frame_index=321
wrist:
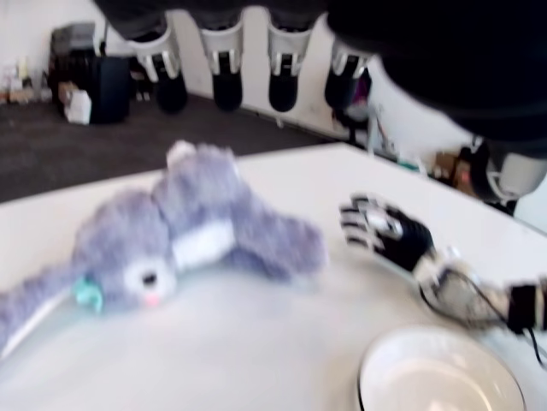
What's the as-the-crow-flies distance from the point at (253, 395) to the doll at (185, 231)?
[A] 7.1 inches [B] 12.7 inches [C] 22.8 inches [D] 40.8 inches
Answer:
A
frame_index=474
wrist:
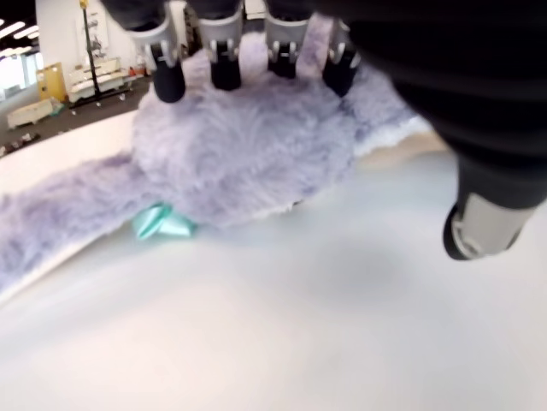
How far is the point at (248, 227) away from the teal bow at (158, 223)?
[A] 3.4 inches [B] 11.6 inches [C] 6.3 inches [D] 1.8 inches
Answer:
D
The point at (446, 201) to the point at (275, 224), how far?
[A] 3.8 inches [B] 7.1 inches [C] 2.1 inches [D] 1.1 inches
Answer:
A
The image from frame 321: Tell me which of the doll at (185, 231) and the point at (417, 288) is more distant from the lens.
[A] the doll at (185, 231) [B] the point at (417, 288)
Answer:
B
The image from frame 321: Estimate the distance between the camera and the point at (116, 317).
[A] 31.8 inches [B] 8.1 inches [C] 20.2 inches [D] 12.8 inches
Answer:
D
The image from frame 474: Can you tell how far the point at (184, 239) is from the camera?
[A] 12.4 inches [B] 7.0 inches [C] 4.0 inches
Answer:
B
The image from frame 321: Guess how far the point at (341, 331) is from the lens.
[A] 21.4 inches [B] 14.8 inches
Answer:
B
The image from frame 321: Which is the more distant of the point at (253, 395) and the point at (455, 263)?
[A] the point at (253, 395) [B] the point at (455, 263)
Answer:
B
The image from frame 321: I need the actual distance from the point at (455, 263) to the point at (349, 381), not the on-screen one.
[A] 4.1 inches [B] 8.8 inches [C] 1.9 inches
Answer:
B
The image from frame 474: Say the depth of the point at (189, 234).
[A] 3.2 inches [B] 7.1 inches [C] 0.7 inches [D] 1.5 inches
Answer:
B
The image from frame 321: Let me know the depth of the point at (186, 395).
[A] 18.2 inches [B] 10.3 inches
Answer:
B
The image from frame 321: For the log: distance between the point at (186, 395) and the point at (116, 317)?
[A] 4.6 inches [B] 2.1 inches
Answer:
A
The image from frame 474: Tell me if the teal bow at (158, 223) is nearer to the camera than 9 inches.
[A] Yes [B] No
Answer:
A
